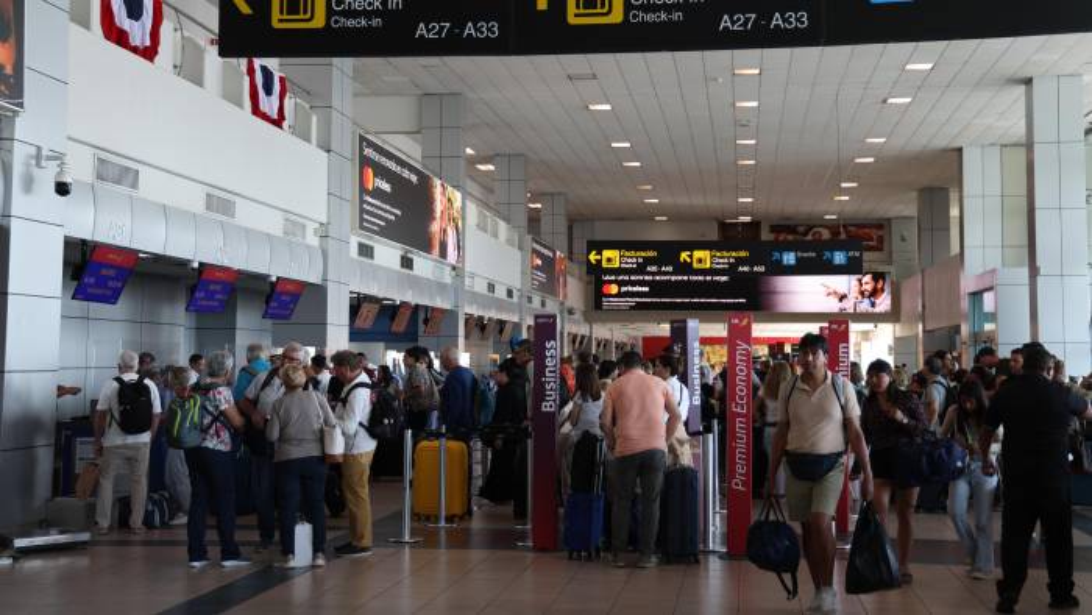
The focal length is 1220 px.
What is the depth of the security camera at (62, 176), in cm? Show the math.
Opposite edges: (65, 155), (65, 197)
Actual span ≈ 33.5 cm
Span in the image = 197 − 155 = 42 px
Distance from the camera = focal length × actual span / span in the image = 1220 × 33.5 / 42 = 973.1 cm
